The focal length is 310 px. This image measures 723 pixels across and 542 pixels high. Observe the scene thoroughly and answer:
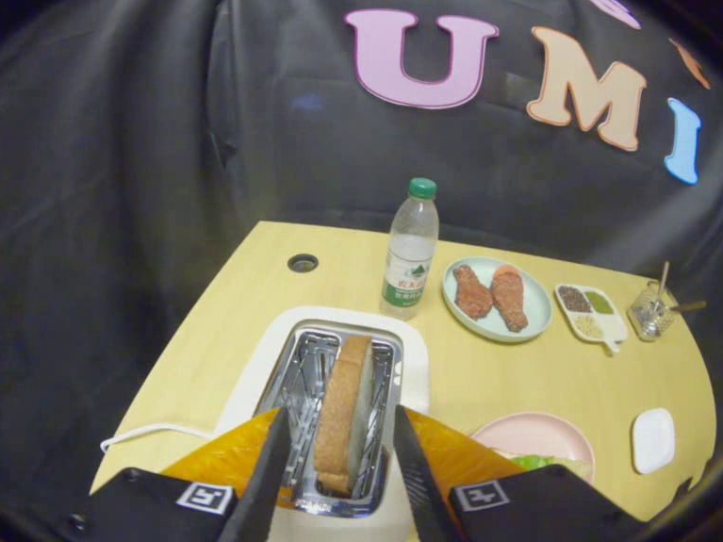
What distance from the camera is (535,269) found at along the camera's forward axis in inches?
24.84

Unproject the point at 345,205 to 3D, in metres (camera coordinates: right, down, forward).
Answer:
(-0.041, -0.195, 0.789)

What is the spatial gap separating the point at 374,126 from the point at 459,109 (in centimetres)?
20.7

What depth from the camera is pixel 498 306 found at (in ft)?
1.630

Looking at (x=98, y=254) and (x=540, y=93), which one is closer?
(x=98, y=254)

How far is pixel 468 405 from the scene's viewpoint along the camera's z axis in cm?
35.0

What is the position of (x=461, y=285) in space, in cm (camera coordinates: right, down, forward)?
(17.9, 2.7, 53.4)

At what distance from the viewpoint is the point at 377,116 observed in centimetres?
63.8

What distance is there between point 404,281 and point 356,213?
1.396 ft

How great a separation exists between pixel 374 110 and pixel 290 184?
297mm

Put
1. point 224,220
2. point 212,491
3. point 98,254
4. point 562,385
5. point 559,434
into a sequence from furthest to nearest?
point 224,220, point 98,254, point 562,385, point 559,434, point 212,491

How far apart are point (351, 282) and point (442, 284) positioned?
0.163 meters

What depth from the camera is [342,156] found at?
0.705 meters

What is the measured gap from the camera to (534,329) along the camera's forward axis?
1.490 feet

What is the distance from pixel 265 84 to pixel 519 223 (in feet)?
2.482

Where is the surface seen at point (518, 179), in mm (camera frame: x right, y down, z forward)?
(397, -270, 679)

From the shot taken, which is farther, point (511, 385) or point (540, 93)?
point (540, 93)

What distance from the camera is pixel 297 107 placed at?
622 mm

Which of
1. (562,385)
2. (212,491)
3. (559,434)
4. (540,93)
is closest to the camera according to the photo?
(212,491)

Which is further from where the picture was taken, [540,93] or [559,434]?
[540,93]

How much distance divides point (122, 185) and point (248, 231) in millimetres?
390

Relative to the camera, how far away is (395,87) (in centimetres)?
58.7

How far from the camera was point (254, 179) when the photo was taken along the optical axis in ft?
2.354
